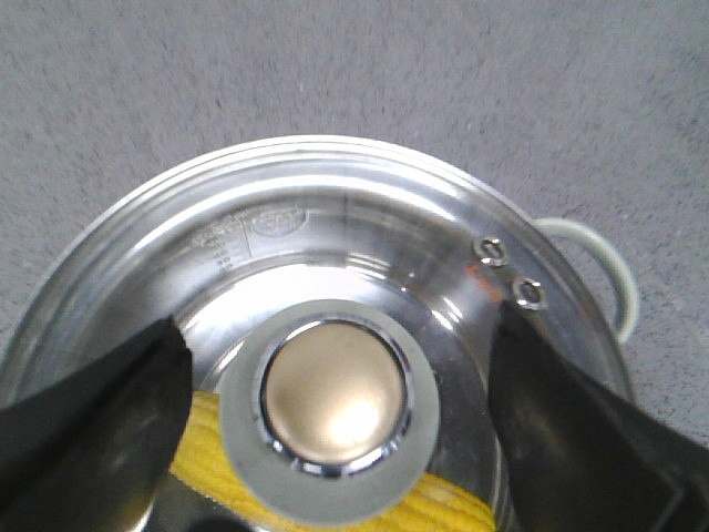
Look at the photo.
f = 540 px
(1) Check which of pixel column 576, row 236 and pixel column 604, row 152 is farther from the camera.
Solution: Pixel column 604, row 152.
(2) Length of the straight line joining pixel column 95, row 134 and pixel column 188, row 166 in centimetres?
Solution: 20.5 cm.
(3) Relative to the camera, is pixel column 305, row 265 farther off than pixel column 153, row 495? Write 1 for yes and 0 for no.
Solution: 1
(4) Q: distance between pixel column 18, row 439 and pixel column 576, row 236 in centimetres?
Solution: 23.9 cm.
(5) how far is it pixel column 604, row 152 to pixel column 153, row 495
(in centimetres)
Solution: 42.2 cm.
